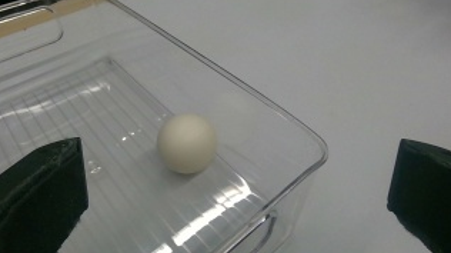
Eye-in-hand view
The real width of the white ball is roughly 4 cm.
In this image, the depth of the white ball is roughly 20 cm.
